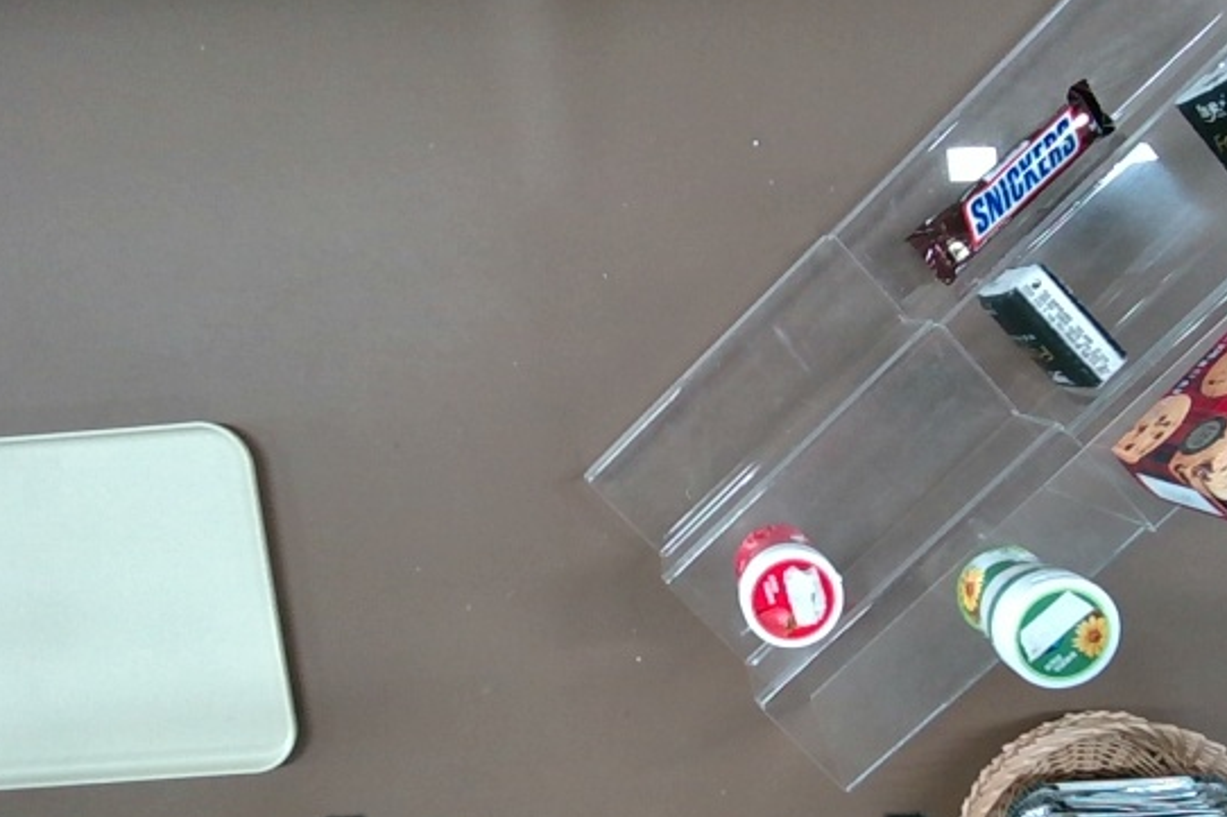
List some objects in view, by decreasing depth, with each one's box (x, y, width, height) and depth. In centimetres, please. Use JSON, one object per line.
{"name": "chocolate candy bar", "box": [908, 79, 206, 204], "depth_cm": 50.9}
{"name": "small black box", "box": [978, 265, 147, 122], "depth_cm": 46.0}
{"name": "white red round container", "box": [736, 525, 108, 122], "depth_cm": 42.5}
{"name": "white green round container", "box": [958, 545, 163, 143], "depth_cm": 38.5}

